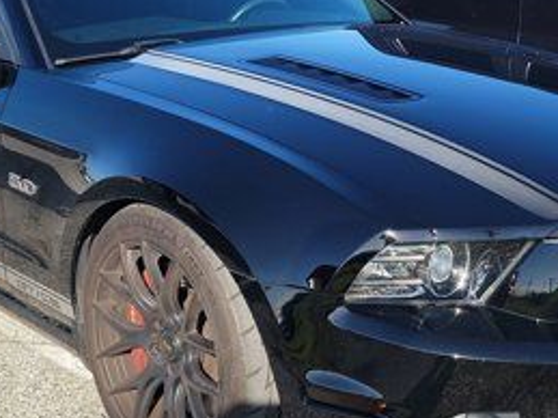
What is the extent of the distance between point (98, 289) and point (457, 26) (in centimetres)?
280

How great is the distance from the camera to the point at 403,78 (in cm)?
300

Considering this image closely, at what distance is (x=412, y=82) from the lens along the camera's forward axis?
2953 mm

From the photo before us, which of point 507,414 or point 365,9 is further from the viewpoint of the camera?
point 365,9

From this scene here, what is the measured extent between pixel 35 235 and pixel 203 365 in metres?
0.79

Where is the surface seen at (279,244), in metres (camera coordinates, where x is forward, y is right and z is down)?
(2.32, 0.00, 0.08)

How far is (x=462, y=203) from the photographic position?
2235 millimetres

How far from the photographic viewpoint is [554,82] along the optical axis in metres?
3.08

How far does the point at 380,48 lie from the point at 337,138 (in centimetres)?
97

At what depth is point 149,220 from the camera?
262 centimetres

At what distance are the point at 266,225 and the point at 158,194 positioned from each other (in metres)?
0.36

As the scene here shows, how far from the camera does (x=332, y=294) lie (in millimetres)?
2232

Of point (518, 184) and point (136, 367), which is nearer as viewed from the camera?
point (518, 184)

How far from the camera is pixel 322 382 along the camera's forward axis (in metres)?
2.25

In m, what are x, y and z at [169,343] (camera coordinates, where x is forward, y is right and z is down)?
(2.66, -0.28, 0.34)

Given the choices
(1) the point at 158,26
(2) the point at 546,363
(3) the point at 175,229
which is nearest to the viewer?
(2) the point at 546,363

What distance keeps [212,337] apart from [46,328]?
35.1 inches

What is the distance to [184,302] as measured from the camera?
260 cm

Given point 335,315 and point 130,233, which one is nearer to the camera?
point 335,315

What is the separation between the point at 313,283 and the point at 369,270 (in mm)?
127

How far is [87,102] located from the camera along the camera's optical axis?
2913 mm

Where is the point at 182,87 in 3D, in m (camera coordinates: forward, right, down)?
(2.87, -0.27, -0.33)

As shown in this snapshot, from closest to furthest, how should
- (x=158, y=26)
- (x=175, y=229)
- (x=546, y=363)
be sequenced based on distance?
(x=546, y=363)
(x=175, y=229)
(x=158, y=26)
